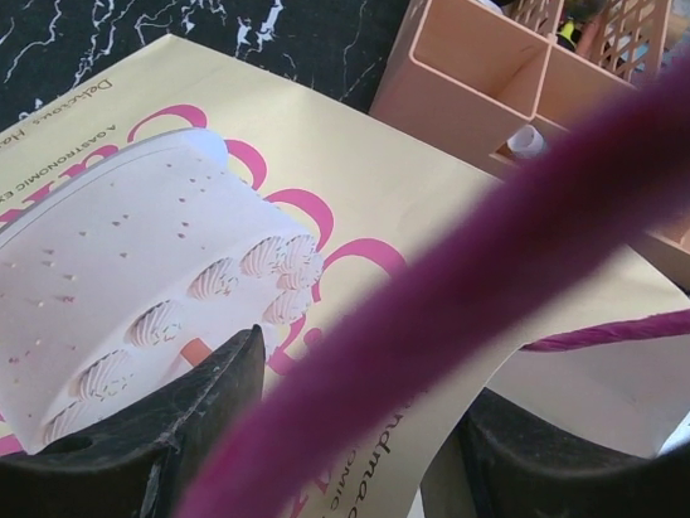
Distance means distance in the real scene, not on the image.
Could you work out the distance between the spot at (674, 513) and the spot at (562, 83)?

376 millimeters.

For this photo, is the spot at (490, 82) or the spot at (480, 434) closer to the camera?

The spot at (480, 434).

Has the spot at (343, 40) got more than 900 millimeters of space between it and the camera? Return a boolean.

False

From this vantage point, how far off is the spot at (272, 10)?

401 millimeters.

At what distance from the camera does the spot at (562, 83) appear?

365 millimeters.

